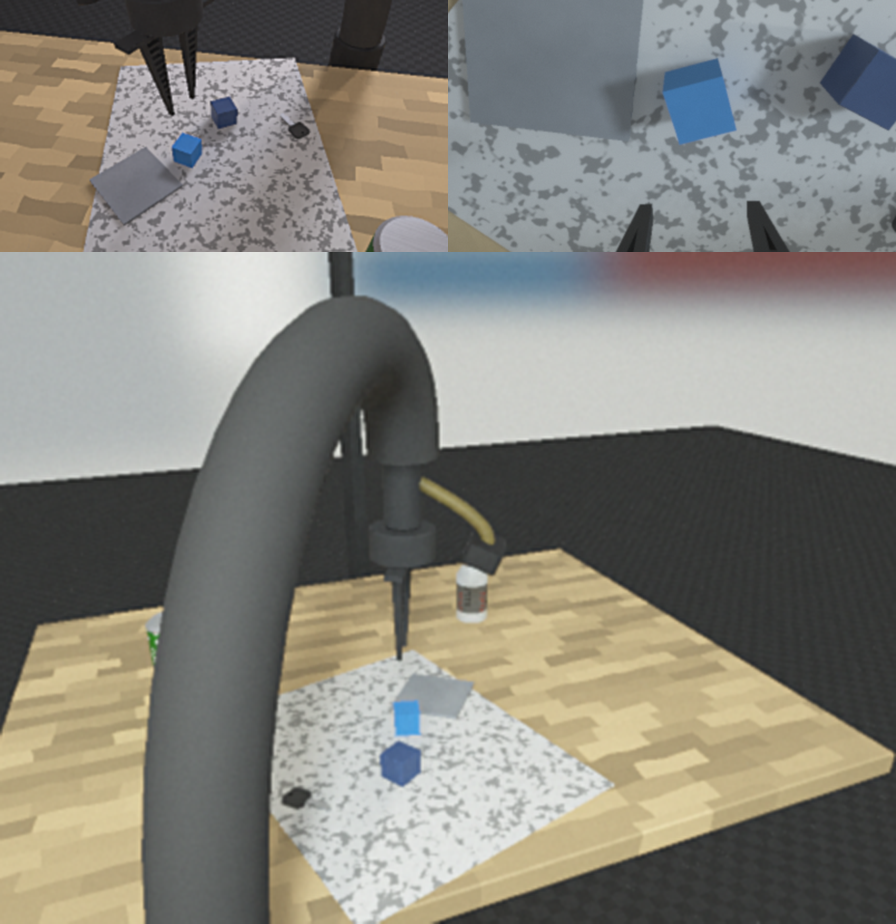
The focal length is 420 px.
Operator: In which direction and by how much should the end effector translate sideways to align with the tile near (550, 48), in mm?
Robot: To be in line with the tile near (550, 48), the fingertips should slide 74 mm to the left.
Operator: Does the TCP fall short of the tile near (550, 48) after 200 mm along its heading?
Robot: no
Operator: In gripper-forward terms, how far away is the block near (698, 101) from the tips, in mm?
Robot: Moving straight along its axis, the tool tip reaches the level of the block near (698, 101) after 70 mm.
